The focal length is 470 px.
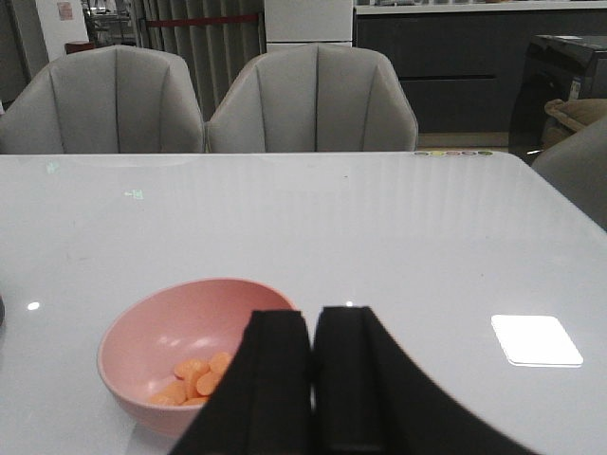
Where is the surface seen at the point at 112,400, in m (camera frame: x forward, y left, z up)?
(0.344, 0.137, -0.134)

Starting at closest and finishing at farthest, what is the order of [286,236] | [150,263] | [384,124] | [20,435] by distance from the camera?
[20,435]
[150,263]
[286,236]
[384,124]

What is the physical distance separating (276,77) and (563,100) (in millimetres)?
1196

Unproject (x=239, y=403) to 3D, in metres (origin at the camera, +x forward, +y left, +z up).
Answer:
(0.077, 0.010, -0.031)

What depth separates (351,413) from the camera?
80mm

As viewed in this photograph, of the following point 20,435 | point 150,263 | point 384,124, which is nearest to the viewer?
point 20,435

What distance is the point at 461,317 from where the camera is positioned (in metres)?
0.423

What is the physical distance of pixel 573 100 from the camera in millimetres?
1664

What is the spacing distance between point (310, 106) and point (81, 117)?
58.0cm

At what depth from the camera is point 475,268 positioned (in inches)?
19.63

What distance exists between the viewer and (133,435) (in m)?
0.315

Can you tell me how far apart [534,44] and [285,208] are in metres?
1.955

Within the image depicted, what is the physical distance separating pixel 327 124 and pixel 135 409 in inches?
38.07

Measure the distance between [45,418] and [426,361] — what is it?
11.15 inches

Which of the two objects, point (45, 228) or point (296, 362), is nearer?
point (296, 362)

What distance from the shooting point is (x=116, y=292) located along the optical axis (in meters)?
0.471

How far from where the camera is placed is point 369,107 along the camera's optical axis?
110.6 centimetres

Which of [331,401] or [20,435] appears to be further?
[20,435]

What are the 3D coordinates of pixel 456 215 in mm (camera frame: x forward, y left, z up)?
(620, -207, 2)

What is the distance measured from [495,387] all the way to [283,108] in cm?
92.0

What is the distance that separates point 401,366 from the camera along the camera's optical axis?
86 mm

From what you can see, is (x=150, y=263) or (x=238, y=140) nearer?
(x=150, y=263)

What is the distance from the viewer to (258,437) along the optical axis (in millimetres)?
71
